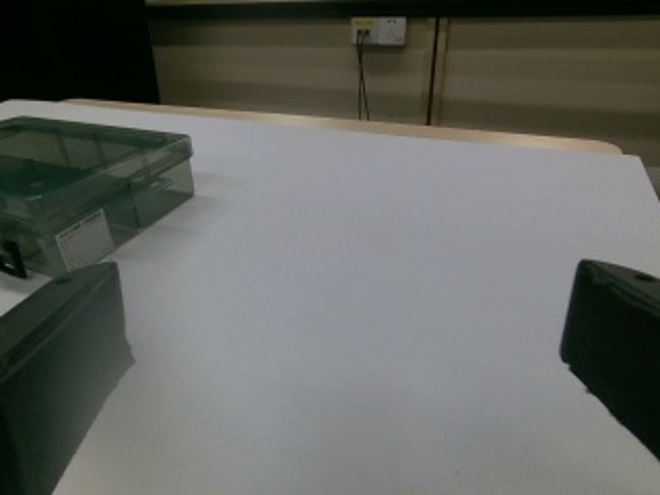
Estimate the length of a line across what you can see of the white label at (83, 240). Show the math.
Real size ~ 3.1 cm
Endpoints: (59, 250), (107, 231)
Size in pixels = sqrt((107 - 59)**2 + (250 - 231)**2) = 52 px
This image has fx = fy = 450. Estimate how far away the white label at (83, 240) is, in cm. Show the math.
Distance from the camera = focal length * real size / size in pixels = 450 * 3.1 / 52 = 26.8 cm
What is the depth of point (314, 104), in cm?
164.1
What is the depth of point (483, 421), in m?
0.169
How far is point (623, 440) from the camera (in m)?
0.159
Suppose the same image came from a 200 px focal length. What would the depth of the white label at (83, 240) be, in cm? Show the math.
Distance from the camera = focal length * real size / size in pixels = 200 * 3.1 / 52 = 11.9 cm
